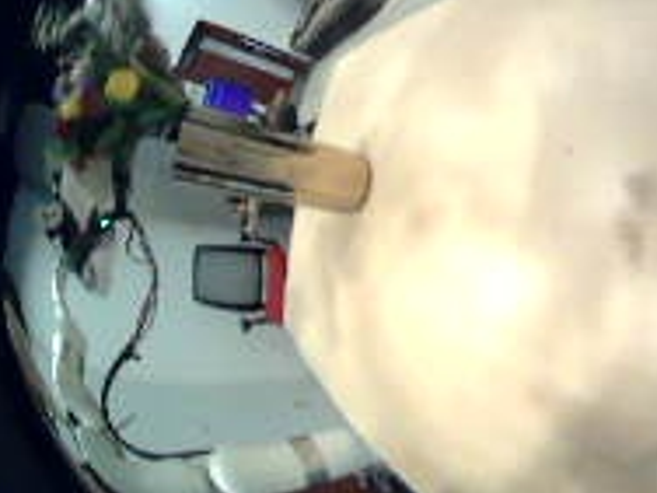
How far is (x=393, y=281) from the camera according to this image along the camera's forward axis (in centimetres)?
34.7

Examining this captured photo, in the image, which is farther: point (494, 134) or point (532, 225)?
point (494, 134)

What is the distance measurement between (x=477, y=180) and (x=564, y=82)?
0.131 meters

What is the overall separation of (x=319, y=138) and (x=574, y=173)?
0.617 meters

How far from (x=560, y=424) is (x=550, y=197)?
0.199 meters

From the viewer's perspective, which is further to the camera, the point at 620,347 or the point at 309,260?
the point at 309,260

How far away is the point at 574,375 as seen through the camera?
0.436 feet

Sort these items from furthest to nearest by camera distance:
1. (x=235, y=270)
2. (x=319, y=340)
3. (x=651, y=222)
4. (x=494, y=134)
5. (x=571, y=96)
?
(x=235, y=270) → (x=319, y=340) → (x=494, y=134) → (x=571, y=96) → (x=651, y=222)

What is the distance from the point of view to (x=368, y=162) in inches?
16.45

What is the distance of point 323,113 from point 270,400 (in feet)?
6.628

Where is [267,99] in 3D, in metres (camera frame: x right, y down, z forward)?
(-1.143, -2.205, 4.036)

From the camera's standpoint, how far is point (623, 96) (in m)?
0.085

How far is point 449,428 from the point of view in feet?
0.830

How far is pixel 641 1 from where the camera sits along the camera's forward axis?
42 millimetres

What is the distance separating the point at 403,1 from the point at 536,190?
2627 millimetres

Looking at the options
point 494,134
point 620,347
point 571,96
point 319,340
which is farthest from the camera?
point 319,340

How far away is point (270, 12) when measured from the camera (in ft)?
11.030

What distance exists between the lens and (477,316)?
0.734 ft

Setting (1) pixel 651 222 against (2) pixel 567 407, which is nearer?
(1) pixel 651 222

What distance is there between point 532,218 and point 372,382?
33.8 centimetres

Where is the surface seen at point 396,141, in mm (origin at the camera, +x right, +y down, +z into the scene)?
(91, -153, 360)

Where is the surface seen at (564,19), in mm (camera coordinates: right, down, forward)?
(202, -224, 119)

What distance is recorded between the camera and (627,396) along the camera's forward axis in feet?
0.304
